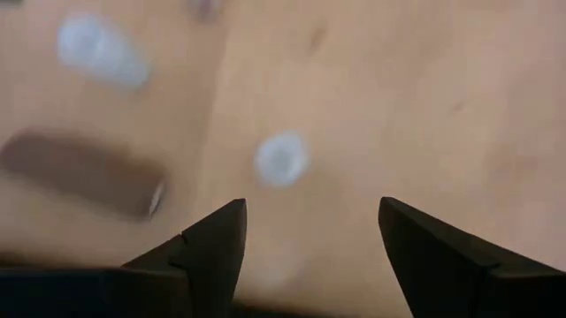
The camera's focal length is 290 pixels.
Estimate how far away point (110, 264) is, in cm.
23.5
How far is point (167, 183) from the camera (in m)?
0.233
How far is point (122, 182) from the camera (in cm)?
23.3
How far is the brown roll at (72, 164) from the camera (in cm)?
24.2
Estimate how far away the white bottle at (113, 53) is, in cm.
23.9
